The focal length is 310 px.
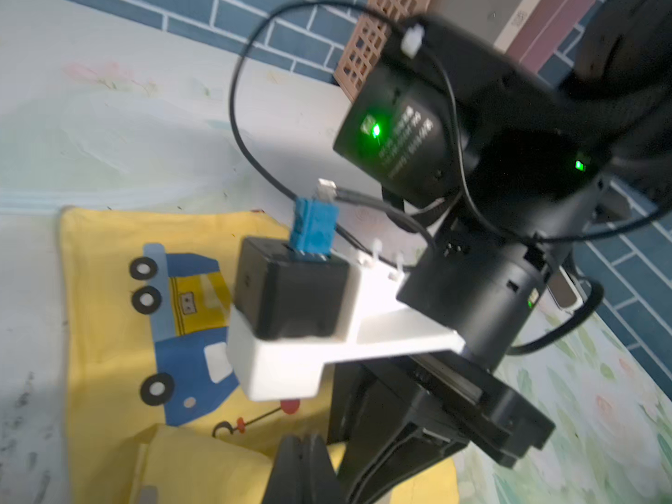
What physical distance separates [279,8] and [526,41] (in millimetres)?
342

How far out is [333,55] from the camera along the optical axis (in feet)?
1.856

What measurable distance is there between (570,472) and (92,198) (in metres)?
0.480

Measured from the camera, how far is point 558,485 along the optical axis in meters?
0.303

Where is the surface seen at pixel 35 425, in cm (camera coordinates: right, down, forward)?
(-14.5, 7.8, 13.2)

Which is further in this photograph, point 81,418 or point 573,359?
point 573,359

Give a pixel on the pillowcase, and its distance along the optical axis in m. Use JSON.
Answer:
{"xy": [109, 348], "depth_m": 0.164}

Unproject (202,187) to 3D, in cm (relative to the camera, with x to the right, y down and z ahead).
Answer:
(-12.3, -5.4, 26.9)

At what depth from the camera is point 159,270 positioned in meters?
0.205

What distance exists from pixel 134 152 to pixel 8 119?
0.085m

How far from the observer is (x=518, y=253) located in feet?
0.453

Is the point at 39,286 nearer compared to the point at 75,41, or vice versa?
the point at 39,286

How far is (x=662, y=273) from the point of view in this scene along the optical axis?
578mm

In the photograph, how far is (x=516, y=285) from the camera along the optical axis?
13.7 centimetres

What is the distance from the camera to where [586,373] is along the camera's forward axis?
0.449m

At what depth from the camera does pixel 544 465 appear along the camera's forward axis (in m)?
0.307

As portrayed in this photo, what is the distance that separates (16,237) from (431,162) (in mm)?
240

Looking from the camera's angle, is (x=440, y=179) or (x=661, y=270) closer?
(x=440, y=179)
